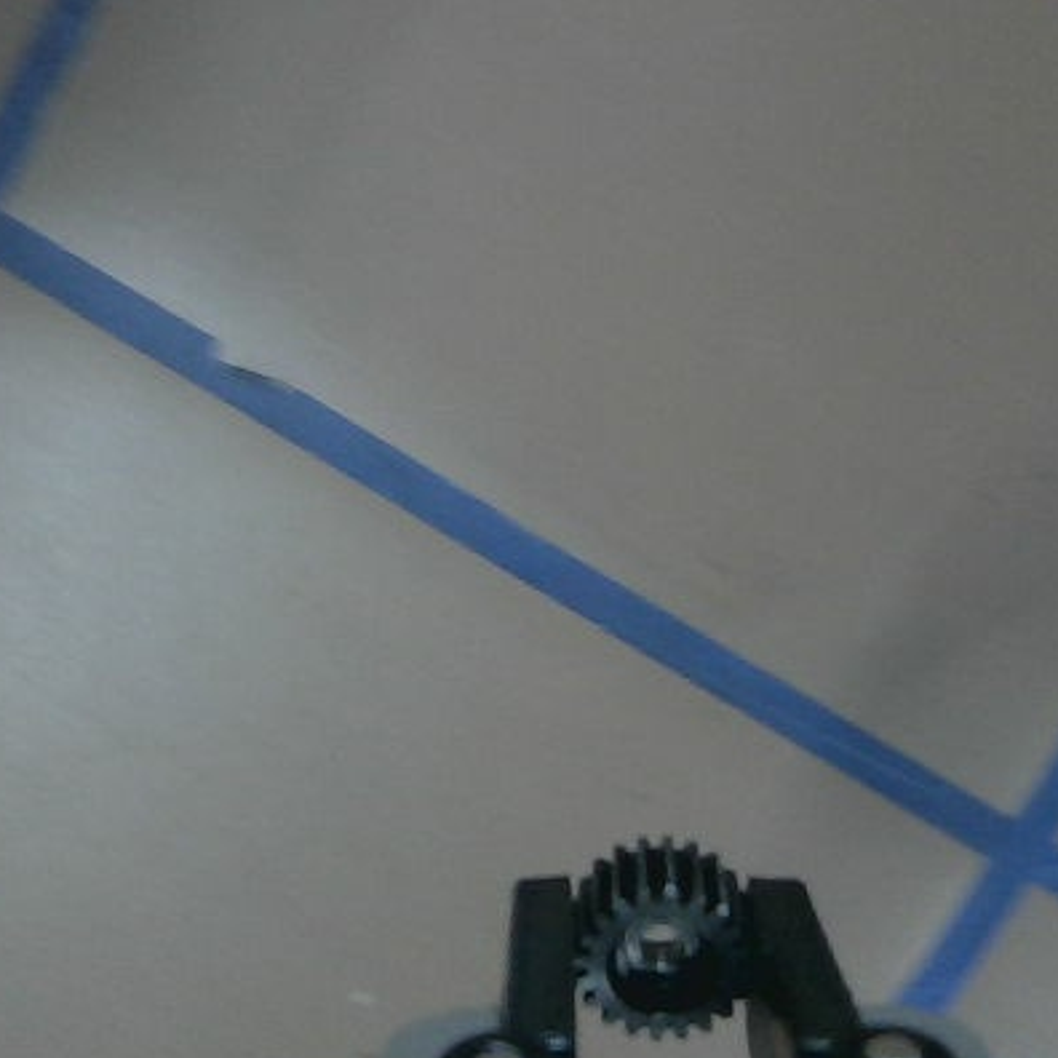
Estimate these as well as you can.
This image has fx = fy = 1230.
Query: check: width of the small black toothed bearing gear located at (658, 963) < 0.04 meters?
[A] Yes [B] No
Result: A
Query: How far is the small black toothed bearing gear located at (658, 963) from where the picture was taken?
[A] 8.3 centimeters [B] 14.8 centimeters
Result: B
